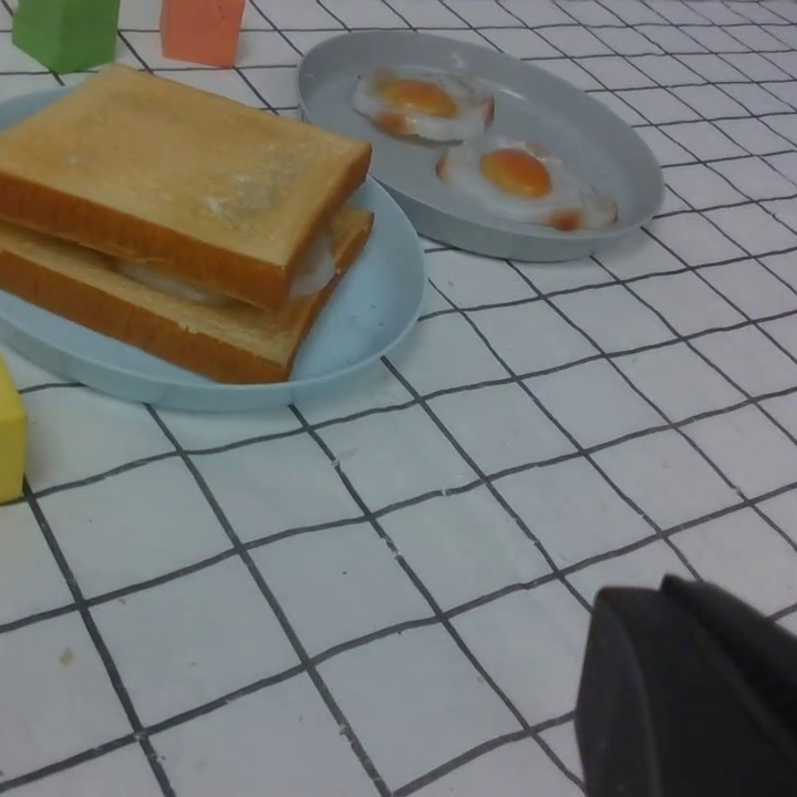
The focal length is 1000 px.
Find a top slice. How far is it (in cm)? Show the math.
Position in the image: (190, 184)
Edge pixels: (15, 125), (322, 227)
Span in pixels = sqrt((322 - 15)**2 + (227 - 125)**2) = 324 px
Real span ~ 11.2 cm
Depth = focal length * real span / span in pixels = 1000 * 11.2 / 324 = 34.6 cm
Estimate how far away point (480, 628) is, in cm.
29.0
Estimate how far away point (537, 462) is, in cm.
34.9
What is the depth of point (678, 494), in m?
0.355
